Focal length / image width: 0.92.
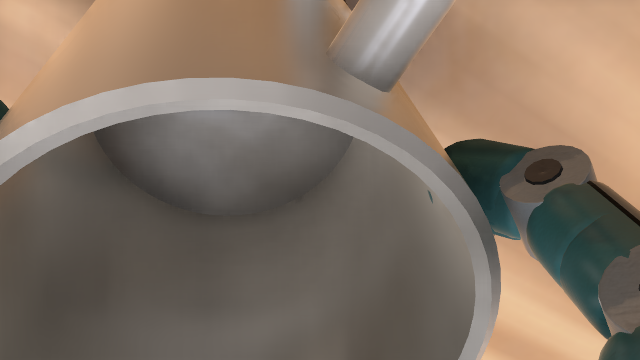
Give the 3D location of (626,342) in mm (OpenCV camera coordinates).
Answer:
(32, 17, 62)

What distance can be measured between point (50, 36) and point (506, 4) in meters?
0.144

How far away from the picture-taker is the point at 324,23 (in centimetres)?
10.1

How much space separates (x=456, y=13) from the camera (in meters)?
0.188

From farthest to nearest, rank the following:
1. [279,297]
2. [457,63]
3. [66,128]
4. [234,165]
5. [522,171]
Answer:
1. [457,63]
2. [234,165]
3. [279,297]
4. [522,171]
5. [66,128]

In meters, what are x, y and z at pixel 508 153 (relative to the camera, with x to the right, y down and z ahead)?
(0.030, -0.004, 0.095)

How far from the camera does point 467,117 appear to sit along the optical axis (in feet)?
0.681

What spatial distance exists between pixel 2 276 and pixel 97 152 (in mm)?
62

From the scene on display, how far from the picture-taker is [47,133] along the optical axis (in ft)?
0.219

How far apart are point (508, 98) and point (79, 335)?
0.506 ft

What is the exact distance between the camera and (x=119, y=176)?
16.5 centimetres

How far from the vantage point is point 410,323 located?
0.382ft

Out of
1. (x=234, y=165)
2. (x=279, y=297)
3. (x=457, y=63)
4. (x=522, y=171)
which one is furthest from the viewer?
(x=457, y=63)

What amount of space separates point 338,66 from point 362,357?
6.8 centimetres

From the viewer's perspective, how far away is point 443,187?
7.8 centimetres

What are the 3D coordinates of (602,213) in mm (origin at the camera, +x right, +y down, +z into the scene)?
(37, 4, 77)

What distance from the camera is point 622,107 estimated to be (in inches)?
8.22

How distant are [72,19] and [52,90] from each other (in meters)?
0.123

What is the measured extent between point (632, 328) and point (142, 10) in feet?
0.267

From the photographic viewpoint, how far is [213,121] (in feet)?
0.532

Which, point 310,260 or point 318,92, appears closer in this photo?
point 318,92

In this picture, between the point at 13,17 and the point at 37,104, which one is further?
the point at 13,17

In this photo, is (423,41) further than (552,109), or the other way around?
(552,109)
